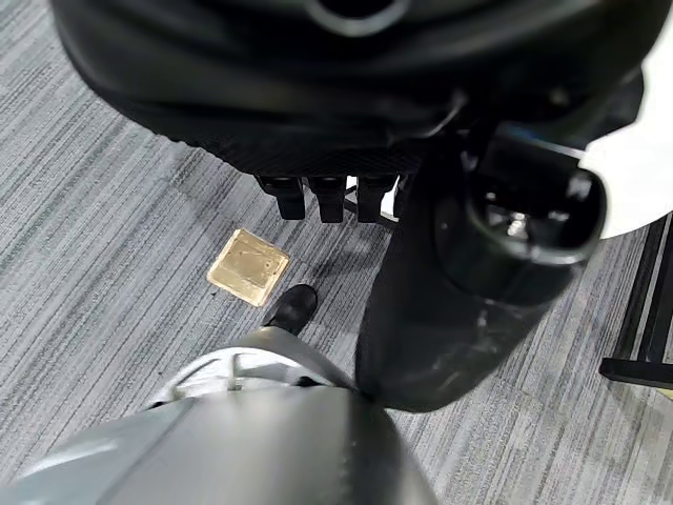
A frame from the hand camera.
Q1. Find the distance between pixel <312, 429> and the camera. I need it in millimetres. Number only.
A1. 96

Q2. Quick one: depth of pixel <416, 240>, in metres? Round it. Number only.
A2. 0.06

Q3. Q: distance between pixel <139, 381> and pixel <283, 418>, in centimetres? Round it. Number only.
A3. 59

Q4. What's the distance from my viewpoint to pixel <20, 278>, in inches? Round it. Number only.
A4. 21

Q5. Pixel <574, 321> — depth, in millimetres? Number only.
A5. 727

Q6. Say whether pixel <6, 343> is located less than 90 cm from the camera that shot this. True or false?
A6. True

